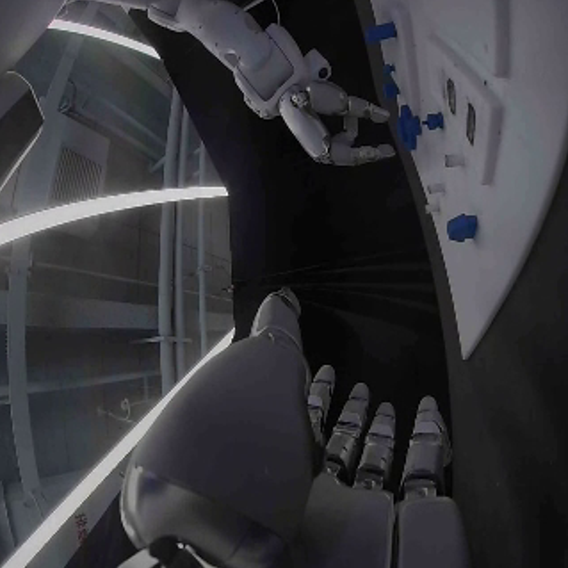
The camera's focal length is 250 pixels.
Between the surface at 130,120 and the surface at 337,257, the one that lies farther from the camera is the surface at 130,120.
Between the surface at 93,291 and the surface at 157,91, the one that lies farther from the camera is the surface at 157,91.
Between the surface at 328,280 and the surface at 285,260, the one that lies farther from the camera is the surface at 285,260.
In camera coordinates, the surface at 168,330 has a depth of 1.94 m.
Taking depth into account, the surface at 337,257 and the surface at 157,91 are 2.83 m apart.
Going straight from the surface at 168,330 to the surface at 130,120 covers 1.87 m.
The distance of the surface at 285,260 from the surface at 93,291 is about 1.58 m.
